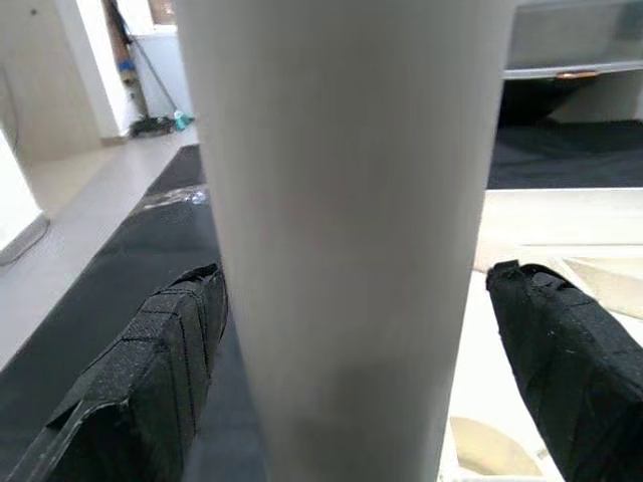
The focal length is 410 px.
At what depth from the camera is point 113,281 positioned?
371mm

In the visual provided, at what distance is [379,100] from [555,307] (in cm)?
5.3

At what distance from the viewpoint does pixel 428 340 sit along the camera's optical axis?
0.252 feet

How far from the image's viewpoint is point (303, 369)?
0.076 meters

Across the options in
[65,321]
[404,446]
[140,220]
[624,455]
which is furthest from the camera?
[140,220]

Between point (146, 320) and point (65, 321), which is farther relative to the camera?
point (65, 321)

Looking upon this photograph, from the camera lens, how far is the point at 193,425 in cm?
8.0

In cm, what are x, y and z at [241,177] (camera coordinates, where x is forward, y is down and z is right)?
(6.4, -1.0, -1.3)

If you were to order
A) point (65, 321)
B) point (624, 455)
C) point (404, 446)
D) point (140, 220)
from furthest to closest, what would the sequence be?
point (140, 220)
point (65, 321)
point (404, 446)
point (624, 455)

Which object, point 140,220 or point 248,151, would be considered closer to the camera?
point 248,151

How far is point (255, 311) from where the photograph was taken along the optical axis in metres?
0.075

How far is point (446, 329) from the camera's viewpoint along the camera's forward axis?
0.080m

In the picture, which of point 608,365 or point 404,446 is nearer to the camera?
point 608,365

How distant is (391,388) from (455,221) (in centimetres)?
3.4

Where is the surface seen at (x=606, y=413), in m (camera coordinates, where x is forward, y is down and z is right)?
(0.062, 0.026, 0.043)

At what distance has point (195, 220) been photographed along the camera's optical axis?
1.511 ft

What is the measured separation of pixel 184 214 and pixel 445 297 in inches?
17.43

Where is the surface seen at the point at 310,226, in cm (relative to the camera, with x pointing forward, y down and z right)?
(6.1, -0.2, -0.2)

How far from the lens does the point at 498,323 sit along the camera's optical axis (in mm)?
96

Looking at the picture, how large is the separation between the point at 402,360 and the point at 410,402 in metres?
0.013

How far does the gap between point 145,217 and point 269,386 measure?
44.2 cm

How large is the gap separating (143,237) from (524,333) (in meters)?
0.425

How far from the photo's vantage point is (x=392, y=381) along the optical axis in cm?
7.7
